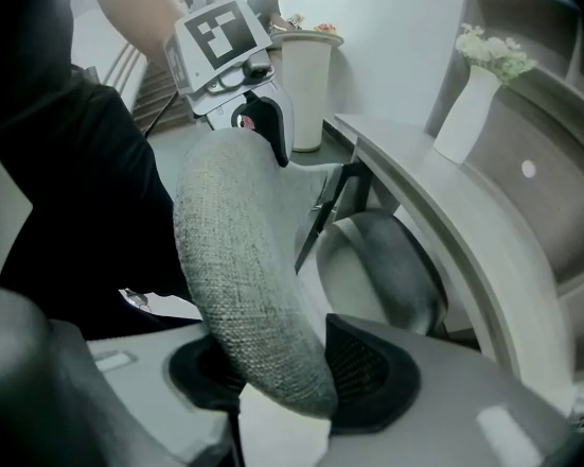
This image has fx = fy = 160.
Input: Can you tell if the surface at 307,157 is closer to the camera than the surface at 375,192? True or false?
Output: false
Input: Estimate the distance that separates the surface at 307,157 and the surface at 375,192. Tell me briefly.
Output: ~66.4 cm
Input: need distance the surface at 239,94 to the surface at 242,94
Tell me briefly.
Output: Close to 0.5 cm.
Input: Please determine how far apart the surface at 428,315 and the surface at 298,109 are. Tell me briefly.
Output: I'd say 123.2 cm.
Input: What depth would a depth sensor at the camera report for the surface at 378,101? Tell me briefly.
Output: Approximately 69.0 cm.
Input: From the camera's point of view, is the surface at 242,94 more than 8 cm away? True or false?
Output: true
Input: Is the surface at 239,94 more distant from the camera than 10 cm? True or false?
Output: true
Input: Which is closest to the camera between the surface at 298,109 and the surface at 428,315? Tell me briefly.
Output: Closer: the surface at 428,315
